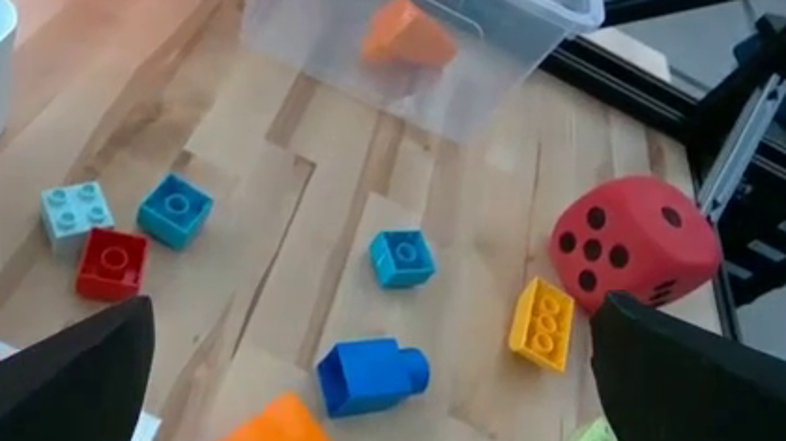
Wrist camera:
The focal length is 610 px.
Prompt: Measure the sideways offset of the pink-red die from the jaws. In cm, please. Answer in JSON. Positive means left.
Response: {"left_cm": -20.6}

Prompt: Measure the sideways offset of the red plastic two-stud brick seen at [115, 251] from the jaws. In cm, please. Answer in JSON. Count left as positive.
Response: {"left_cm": 11.7}

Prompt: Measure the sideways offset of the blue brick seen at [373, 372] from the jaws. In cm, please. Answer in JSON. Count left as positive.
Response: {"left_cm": -2.1}

